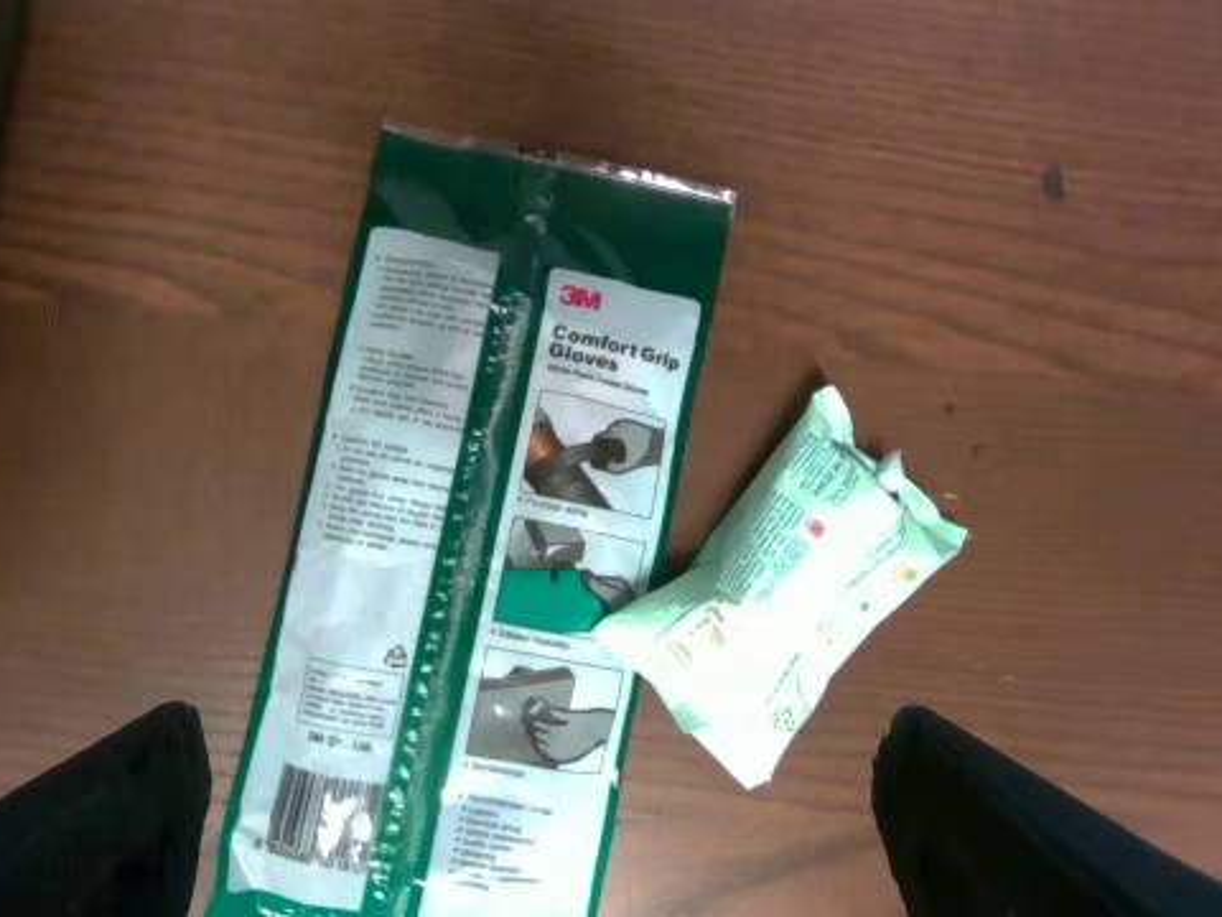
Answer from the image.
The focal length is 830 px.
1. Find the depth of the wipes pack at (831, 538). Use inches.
11.3 in
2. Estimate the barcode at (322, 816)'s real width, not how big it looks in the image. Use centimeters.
3.4 cm
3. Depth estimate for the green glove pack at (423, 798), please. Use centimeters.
28.2 cm
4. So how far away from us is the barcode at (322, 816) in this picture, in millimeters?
278 mm
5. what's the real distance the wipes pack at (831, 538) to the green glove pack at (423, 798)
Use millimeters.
166 mm
